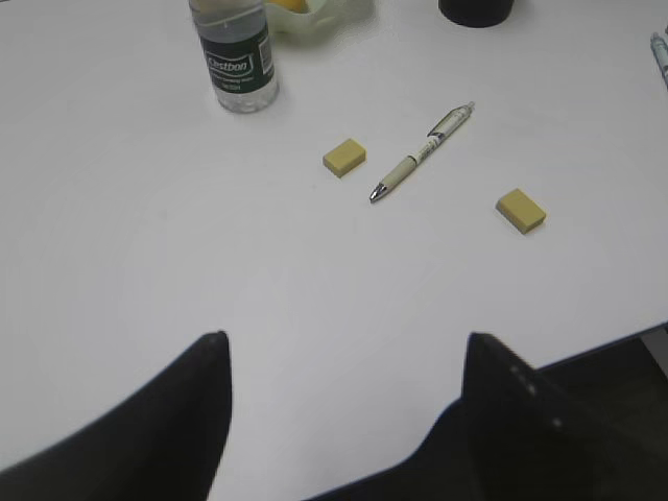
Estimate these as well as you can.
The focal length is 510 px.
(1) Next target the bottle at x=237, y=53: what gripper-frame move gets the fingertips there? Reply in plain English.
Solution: 84 mm left, 56 mm up and 347 mm forward, gripper frame.
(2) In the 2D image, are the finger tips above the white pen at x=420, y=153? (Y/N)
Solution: N.
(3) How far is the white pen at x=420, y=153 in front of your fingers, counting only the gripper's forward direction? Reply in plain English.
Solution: About 334 mm along the axis.
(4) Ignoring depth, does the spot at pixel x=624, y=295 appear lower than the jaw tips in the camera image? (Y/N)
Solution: N.
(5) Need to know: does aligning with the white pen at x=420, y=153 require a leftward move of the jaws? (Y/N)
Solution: N.
